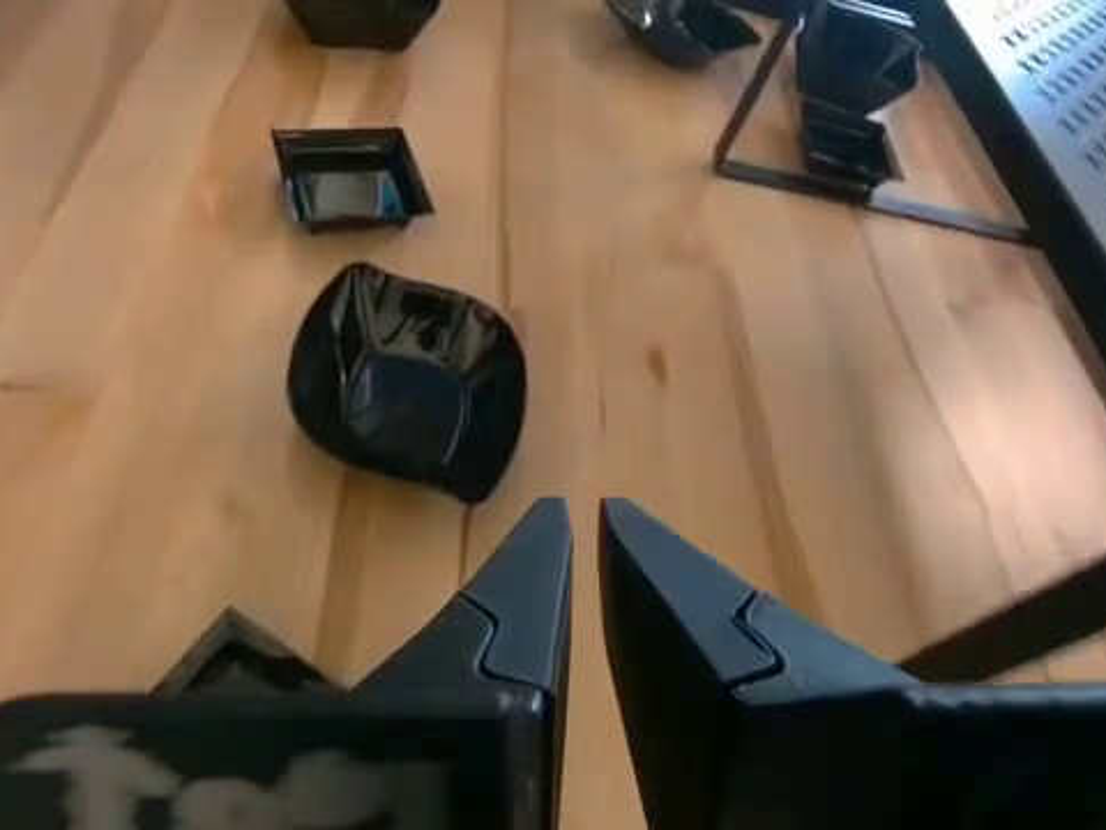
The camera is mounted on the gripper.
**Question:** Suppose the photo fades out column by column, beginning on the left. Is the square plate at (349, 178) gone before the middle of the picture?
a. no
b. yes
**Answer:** b

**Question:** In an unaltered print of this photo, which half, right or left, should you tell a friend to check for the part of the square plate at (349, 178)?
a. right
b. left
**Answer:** b

